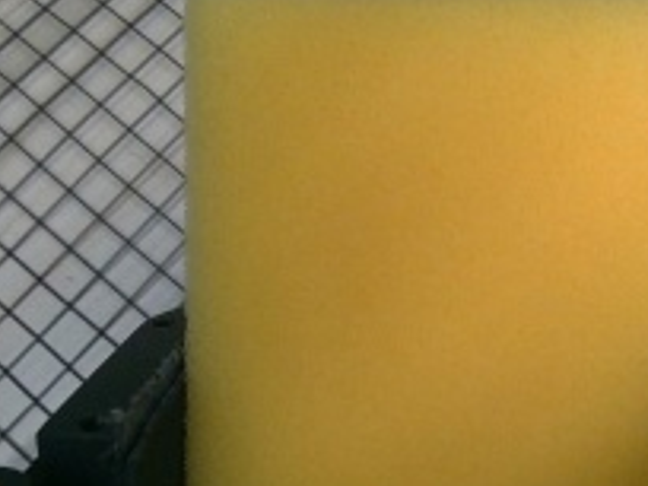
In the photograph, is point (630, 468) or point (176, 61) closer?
point (630, 468)

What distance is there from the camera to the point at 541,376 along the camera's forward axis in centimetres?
7.0

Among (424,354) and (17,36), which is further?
(17,36)

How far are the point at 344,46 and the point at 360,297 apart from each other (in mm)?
26

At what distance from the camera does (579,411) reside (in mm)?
69

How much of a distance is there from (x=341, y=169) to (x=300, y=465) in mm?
32

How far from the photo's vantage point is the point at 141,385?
72 mm

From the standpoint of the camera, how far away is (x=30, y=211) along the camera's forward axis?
0.729 feet

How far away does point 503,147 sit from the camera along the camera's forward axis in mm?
72

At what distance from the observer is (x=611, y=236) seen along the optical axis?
2.79 inches

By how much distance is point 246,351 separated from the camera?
2.92 inches

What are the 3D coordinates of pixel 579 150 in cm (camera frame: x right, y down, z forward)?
(2.7, -1.0, 7.2)

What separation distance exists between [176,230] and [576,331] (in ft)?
0.537

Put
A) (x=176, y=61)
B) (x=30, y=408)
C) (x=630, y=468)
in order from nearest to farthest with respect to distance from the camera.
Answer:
1. (x=630, y=468)
2. (x=30, y=408)
3. (x=176, y=61)

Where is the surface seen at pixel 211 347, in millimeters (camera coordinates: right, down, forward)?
(-12, 12, 76)

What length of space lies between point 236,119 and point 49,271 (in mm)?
160

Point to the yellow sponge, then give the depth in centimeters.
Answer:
(478, 331), 7.1 centimeters

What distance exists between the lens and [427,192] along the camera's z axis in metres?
0.072
